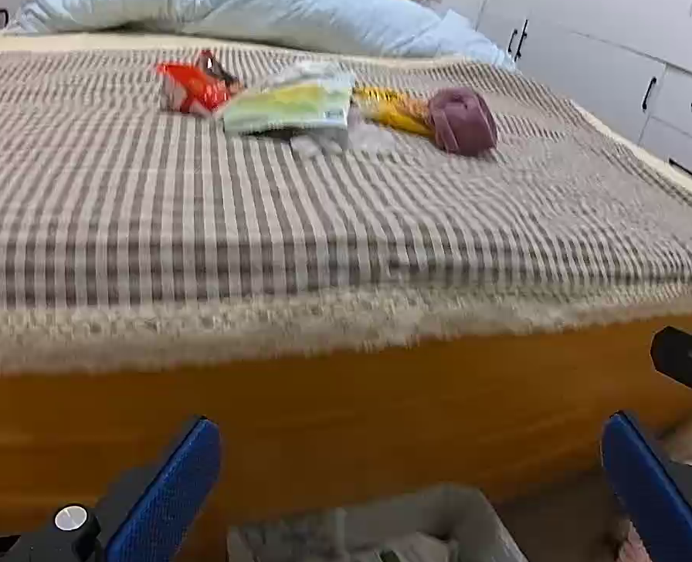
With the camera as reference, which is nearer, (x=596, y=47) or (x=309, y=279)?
(x=309, y=279)

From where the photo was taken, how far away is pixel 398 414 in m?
0.344

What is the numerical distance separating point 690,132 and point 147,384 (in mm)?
1560

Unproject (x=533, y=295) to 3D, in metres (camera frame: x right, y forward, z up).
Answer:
(0.134, 0.324, -0.010)

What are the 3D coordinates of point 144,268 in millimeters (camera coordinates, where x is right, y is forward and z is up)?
(-110, 243, 7)

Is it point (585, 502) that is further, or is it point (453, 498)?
point (585, 502)

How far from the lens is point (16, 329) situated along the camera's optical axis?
0.213 m

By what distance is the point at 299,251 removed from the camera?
269mm

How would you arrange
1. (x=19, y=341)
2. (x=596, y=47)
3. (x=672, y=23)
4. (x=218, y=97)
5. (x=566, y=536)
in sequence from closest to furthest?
(x=19, y=341)
(x=218, y=97)
(x=566, y=536)
(x=672, y=23)
(x=596, y=47)

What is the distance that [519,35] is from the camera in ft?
6.274

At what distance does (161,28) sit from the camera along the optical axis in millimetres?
1089

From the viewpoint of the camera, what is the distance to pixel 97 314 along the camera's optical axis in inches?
9.11

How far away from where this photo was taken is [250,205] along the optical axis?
289mm

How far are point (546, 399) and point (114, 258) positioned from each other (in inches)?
15.02

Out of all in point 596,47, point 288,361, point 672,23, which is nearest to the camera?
point 288,361

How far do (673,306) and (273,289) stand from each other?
1.277 ft

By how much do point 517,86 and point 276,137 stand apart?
83.3 centimetres

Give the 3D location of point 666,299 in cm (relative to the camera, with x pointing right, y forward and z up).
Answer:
(30.9, 38.5, -1.7)

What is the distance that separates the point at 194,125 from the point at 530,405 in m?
0.393

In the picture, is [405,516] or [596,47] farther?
[596,47]

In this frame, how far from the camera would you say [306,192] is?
31.7cm

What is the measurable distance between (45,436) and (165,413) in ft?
0.295

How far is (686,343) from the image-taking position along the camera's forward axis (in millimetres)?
138
